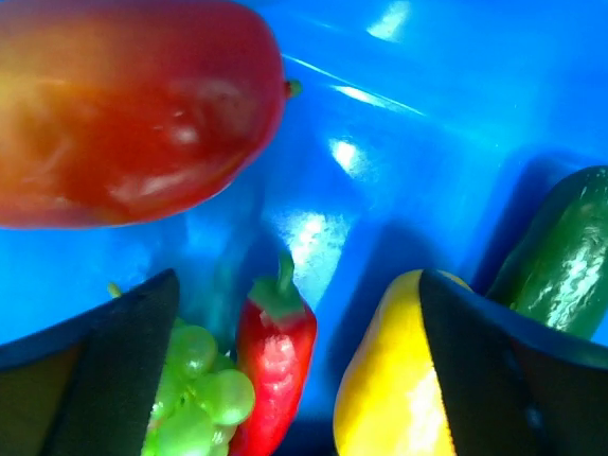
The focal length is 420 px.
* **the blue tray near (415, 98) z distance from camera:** 158 millimetres.
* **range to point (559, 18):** 152 millimetres.
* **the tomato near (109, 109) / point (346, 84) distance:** 88 millimetres.
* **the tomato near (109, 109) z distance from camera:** 94 millimetres.
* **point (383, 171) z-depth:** 169 millimetres.
